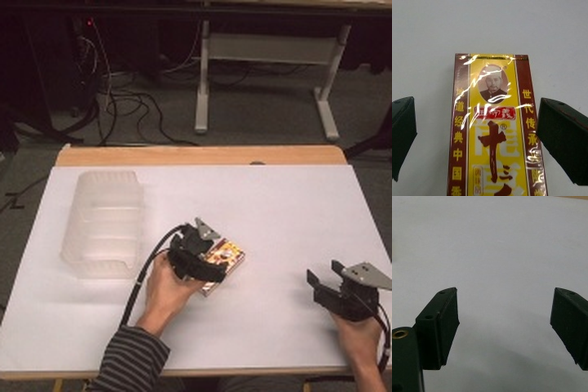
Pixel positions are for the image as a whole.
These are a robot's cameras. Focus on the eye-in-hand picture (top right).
> Please tell me the depth of the box near column 496, row 131 as seen from the camera.
11.9 cm, roughly.
> Please tell me the depth of pixel column 568, row 151 as seen from the camera.
8.2 cm, roughly.
> Please tell me the depth of pixel column 577, row 138 as seen from the camera.
7.6 cm, roughly.
> Please tell me the depth of pixel column 562, row 143 as seen from the camera.
8.5 cm, roughly.
> Please tell me the depth of pixel column 425, row 174 as seen from the camera.
12.3 cm, roughly.
> Please tell me the depth of pixel column 412, row 131 as seen from the camera.
8.7 cm, roughly.
